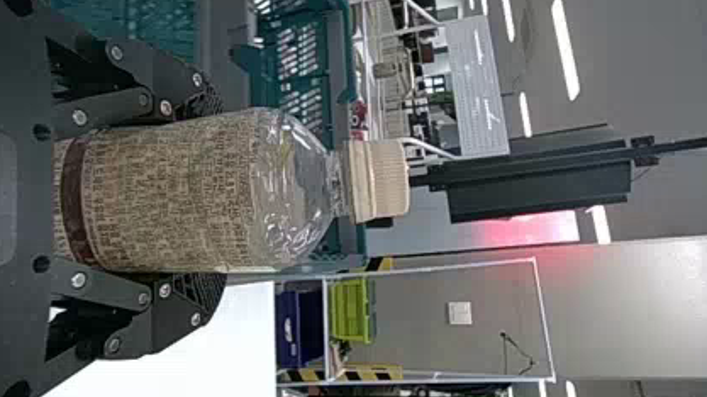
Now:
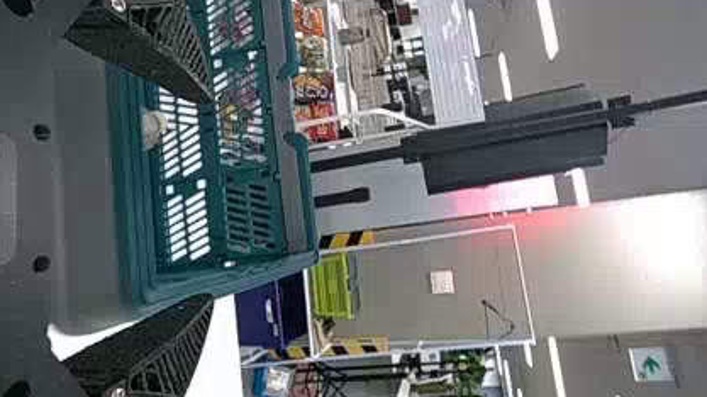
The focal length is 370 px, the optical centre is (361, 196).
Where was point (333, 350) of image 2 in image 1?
[346, 376]
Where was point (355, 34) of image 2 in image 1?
[388, 69]
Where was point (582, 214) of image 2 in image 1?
[602, 252]
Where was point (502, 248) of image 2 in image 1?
[523, 281]
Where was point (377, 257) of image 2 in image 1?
[396, 283]
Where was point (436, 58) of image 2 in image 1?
[463, 94]
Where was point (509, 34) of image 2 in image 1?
[530, 75]
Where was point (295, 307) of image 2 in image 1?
[314, 328]
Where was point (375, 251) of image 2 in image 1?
[395, 277]
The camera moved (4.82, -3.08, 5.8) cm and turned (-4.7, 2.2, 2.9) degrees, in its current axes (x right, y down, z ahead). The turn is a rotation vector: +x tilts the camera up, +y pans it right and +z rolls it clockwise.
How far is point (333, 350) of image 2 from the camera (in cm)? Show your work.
Same point in image 1: (346, 376)
Lens distortion: small
Without the rotation = (346, 376) rotated by (4.7, -2.2, -2.9) degrees = (341, 341)
Shift in y = 341 − 350 = -9 px, too small to triangulate
Depth by eye ≈ 217.0 cm
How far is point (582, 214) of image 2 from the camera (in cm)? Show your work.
Same point in image 1: (602, 252)
Lens distortion: small
Without the rotation = (602, 252) rotated by (4.7, -2.2, -2.9) degrees = (582, 209)
Shift in y = 209 − 214 = -5 px, too small to triangulate
Depth by eye ≈ 200.6 cm
